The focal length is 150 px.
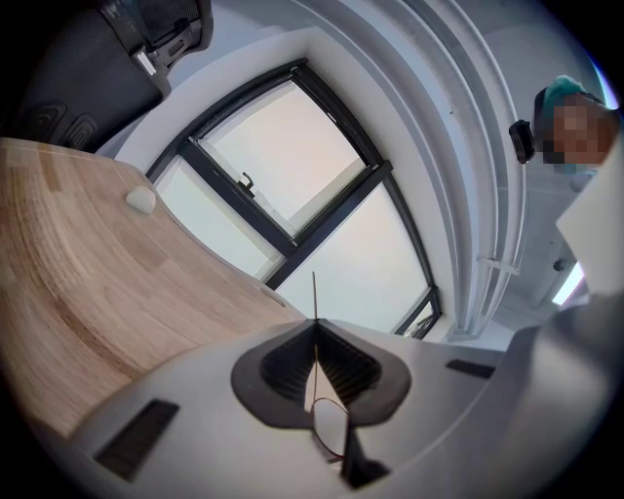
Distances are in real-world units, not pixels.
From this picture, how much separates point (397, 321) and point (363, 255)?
1104mm

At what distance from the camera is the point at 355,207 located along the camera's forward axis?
2.730 feet

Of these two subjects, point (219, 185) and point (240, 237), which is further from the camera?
point (240, 237)

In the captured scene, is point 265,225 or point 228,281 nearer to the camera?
point 228,281

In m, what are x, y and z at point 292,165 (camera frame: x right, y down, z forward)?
(-0.112, -0.470, 0.749)

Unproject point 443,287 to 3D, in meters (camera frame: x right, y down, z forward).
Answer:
(1.537, 0.455, 1.358)

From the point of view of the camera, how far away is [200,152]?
53.2cm

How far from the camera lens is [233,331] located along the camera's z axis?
0.753 ft

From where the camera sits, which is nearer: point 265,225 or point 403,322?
point 265,225

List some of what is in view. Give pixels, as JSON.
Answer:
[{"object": "spoon", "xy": [315, 291]}]

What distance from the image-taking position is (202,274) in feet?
0.91

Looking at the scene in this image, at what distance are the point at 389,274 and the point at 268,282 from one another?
1.03m

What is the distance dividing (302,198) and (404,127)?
0.69 metres

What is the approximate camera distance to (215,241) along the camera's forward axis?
70.6cm

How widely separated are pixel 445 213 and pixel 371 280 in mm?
756

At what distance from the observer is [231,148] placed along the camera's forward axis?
62.3 centimetres

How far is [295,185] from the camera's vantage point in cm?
78.7

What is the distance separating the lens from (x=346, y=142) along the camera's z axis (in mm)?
800
